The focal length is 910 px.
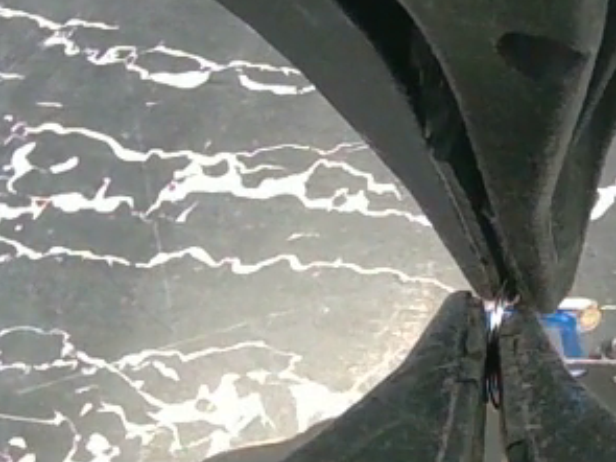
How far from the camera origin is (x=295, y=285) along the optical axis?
37.9 cm

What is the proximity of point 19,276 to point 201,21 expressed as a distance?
145 millimetres

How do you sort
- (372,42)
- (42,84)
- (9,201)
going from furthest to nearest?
(42,84) > (9,201) > (372,42)

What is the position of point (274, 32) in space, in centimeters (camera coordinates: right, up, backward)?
(-0.3, 2.1, -9.6)

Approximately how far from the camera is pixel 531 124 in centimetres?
9.4

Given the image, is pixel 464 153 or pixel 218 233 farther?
pixel 218 233

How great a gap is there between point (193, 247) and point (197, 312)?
1.17 inches

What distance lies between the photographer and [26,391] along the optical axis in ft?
1.250

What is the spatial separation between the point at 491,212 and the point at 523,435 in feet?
0.137

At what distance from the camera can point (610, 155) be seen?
377 mm

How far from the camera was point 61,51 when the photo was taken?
0.460 metres

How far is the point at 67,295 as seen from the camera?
15.65 inches

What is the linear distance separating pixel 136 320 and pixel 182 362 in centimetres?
2.8

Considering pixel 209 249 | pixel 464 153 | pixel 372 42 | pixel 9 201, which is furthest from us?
pixel 9 201

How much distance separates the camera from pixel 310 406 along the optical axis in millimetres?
354

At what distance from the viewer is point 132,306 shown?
0.389 m

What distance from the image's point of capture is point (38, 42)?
466mm

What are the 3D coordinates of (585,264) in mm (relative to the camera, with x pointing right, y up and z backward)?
(113, -14, -357)

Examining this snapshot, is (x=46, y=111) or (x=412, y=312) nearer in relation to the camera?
(x=412, y=312)

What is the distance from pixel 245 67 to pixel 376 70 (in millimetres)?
347

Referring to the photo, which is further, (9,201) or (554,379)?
(9,201)

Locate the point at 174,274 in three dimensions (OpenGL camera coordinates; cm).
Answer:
(-5.2, -1.8, -39.2)

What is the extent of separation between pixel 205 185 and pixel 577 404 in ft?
1.073
